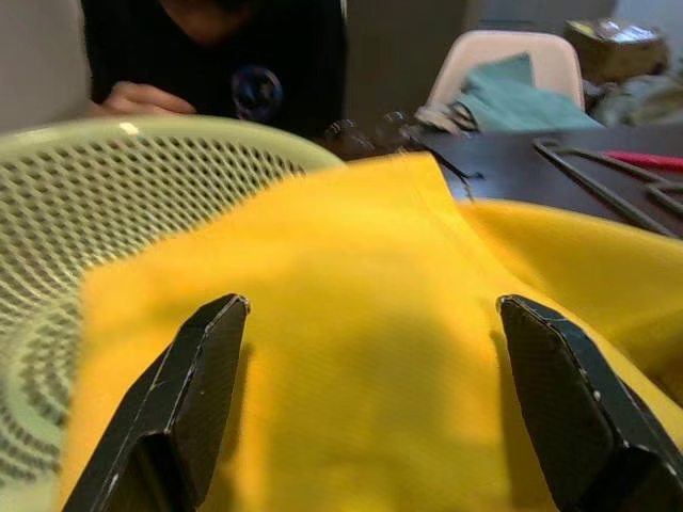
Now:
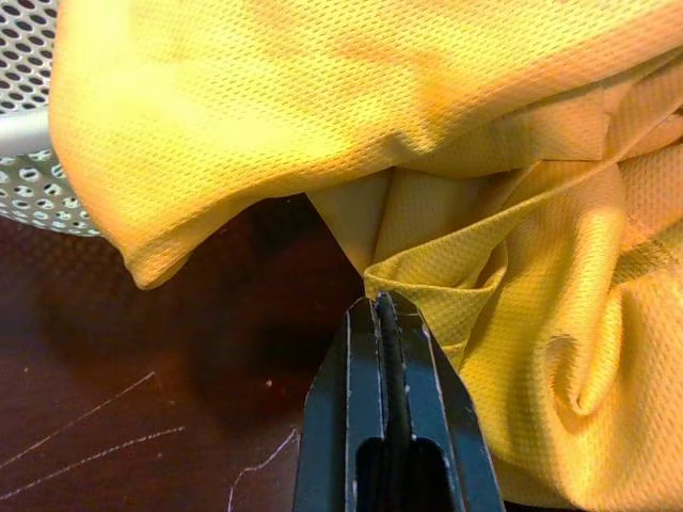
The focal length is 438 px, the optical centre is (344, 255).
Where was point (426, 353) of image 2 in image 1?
on the gripper
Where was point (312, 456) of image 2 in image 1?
on the gripper
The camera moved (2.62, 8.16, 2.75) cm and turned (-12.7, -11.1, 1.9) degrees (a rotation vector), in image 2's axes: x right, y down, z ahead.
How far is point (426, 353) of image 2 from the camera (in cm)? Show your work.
In image 1: it moves with the camera, so can't triangulate
Estimated depth ≈ 7.8 cm
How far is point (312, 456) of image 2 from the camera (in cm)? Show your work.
In image 1: it moves with the camera, so can't triangulate
Estimated depth ≈ 6.2 cm
